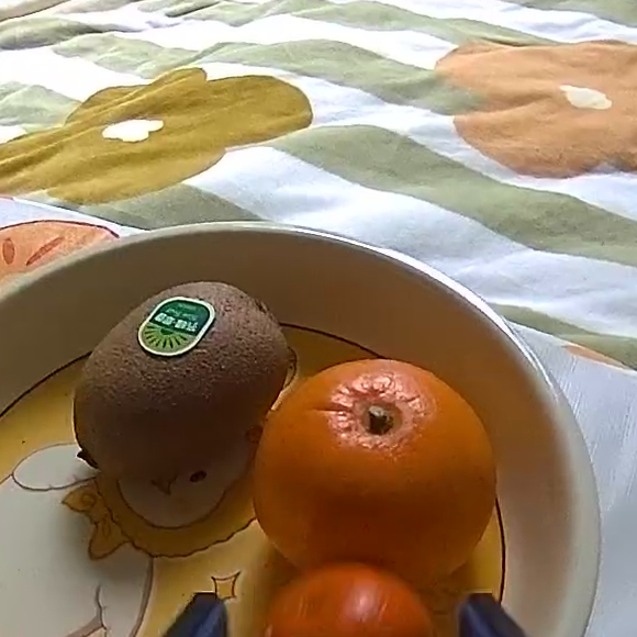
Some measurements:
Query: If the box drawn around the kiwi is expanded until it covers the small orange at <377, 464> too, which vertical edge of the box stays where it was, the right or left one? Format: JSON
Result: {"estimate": "left"}
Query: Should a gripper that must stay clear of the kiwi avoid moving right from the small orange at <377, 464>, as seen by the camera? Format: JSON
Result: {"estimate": "no"}
